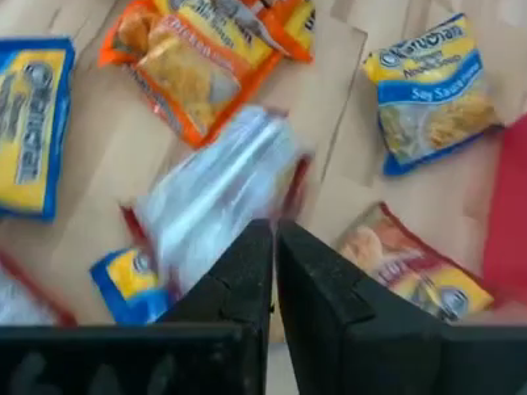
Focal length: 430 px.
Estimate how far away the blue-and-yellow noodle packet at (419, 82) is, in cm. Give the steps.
Actual size ≈ 10.8 cm
Endpoints: (401, 42), (450, 151)
Apparent size = √((450 − 401)² + (151 − 42)²) = 120 px
Distance from the camera = focal length × actual size ÷ apparent size = 430 × 10.8 ÷ 120 = 38.7 cm
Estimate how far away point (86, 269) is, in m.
0.312
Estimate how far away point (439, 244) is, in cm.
37.0
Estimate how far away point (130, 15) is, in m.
0.335
